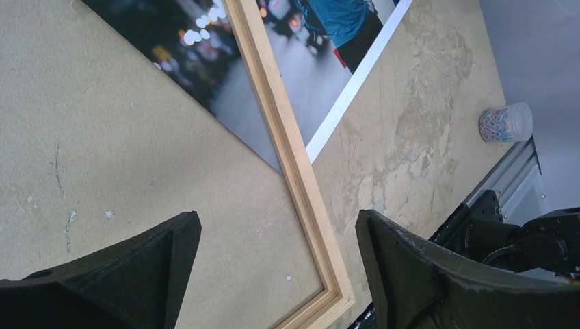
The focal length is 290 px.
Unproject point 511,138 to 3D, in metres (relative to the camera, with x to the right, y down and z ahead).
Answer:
(0.342, -0.045, 0.459)

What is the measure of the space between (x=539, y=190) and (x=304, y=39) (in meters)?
0.592

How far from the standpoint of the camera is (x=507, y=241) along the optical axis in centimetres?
37.9

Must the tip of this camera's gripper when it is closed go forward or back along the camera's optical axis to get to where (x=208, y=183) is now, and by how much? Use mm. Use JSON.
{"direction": "forward", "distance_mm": 98}

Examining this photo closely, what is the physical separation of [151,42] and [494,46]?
22.98 inches

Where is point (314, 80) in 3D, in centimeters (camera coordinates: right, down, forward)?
(2.0, -8.9, 30.2)

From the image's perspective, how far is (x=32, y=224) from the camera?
186 millimetres

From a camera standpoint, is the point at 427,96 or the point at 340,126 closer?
the point at 340,126

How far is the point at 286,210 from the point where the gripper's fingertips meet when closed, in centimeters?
13.9

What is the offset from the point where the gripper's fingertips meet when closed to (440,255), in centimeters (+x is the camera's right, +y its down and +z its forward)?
(5.1, 0.1, -6.1)

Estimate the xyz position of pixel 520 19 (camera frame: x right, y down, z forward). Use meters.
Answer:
(0.387, -0.252, 0.497)

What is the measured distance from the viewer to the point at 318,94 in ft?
1.000

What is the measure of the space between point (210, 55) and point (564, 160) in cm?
66.5

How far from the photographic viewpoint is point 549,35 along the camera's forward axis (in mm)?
484

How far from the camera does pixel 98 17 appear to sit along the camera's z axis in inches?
8.15

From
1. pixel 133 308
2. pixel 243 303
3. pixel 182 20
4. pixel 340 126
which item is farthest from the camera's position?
pixel 340 126

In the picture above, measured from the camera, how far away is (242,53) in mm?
257

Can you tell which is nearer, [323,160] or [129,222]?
[129,222]

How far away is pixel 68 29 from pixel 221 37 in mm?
107

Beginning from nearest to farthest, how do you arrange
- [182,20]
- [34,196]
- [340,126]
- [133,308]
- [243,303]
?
[133,308], [34,196], [182,20], [243,303], [340,126]

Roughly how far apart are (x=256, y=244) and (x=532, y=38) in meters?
0.578

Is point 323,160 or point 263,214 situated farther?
point 323,160

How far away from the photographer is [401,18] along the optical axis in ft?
1.271

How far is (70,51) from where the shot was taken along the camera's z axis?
19.8cm

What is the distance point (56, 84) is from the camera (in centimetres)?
19.4

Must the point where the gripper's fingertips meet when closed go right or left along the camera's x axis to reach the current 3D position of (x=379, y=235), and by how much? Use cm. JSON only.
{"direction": "right", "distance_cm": 4.3}

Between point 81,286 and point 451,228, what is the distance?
1.519ft
